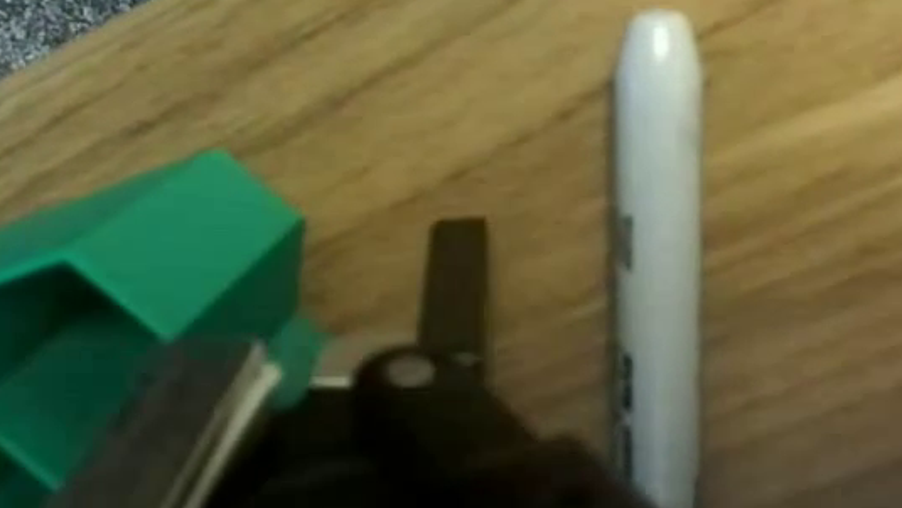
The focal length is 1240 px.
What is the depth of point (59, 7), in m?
1.003
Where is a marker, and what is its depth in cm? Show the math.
Pixel: (655, 70)
Edge pixels: (612, 271), (699, 272)
Apparent span = √((699 − 612)² + (272 − 271)²) = 87 px
Real span ≈ 1.2 cm
Depth = focal length × real span ÷ apparent span = 1240 × 1.2 ÷ 87 = 17.1 cm
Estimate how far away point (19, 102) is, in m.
0.187
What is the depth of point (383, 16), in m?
0.171
